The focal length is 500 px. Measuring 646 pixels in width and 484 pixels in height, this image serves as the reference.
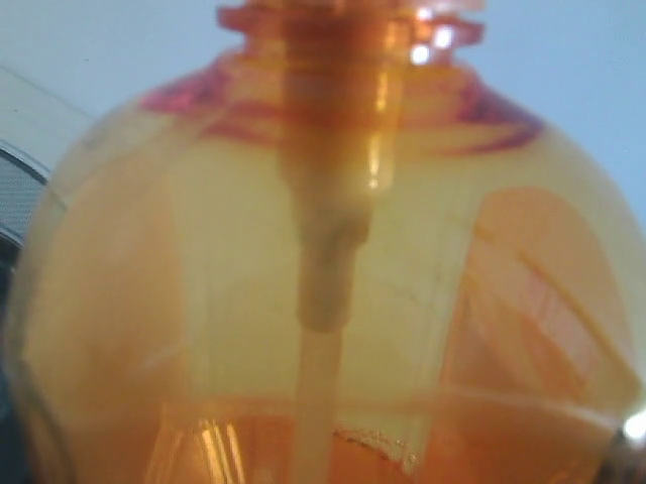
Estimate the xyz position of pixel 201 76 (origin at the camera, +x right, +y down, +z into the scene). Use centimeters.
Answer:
(-10.0, -12.1, 41.6)

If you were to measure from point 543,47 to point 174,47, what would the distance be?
28.6 cm

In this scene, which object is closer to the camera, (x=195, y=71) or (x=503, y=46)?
(x=503, y=46)

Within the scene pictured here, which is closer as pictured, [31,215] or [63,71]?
[31,215]

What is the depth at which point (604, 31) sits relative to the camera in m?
0.353

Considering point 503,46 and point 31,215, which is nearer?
point 31,215

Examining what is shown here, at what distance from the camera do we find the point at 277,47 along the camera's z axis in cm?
40.0

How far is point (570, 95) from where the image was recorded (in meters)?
0.374

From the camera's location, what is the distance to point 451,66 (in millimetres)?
383

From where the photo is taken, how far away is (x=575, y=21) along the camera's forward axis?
354mm

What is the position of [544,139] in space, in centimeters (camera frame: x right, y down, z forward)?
(17.4, -6.3, 39.0)

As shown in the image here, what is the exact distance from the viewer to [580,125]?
0.382 m

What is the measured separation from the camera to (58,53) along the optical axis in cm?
43.0

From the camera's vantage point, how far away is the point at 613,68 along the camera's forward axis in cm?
36.2

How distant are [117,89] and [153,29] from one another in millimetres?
63

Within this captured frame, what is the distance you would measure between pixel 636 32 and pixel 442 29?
0.132 meters

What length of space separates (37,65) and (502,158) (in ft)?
1.312
